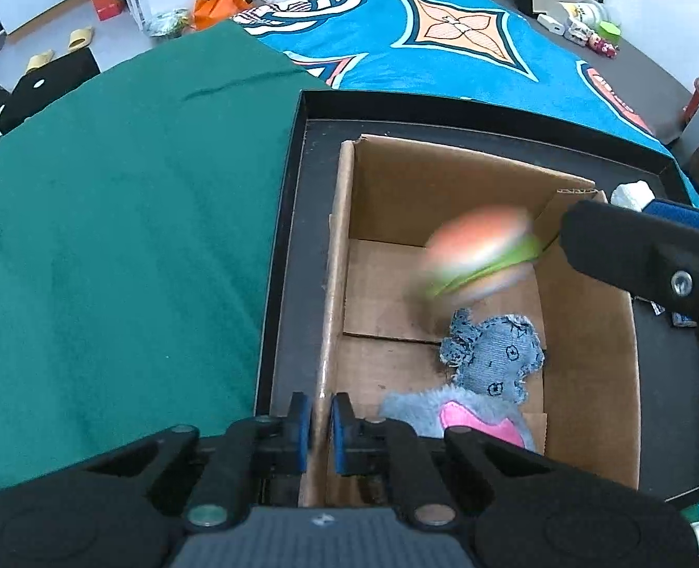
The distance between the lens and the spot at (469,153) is 19.2 cm.
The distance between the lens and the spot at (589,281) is 20.0 cm.
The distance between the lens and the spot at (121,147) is 33.1 cm.
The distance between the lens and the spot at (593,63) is 51.6 cm.
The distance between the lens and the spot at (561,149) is 33.6 cm.
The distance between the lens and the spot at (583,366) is 19.9 cm.
